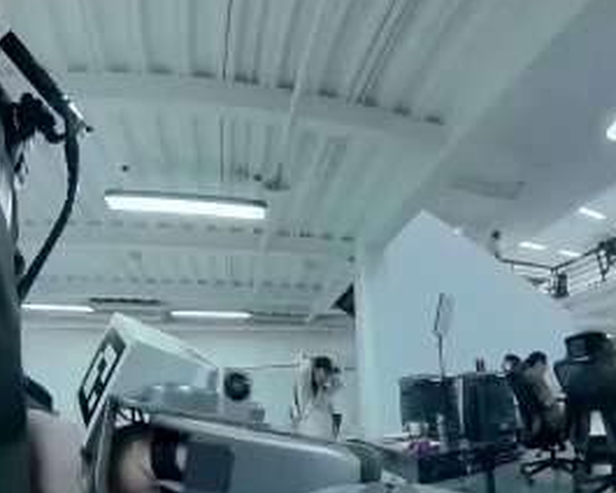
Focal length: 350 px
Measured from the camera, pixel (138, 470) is 0.142m away.
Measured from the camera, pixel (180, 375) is 0.186m away.
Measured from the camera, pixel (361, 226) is 3.721m away.
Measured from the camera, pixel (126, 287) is 4.789m away.
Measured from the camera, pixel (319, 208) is 3.431m away.
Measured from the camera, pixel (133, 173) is 2.949m away.
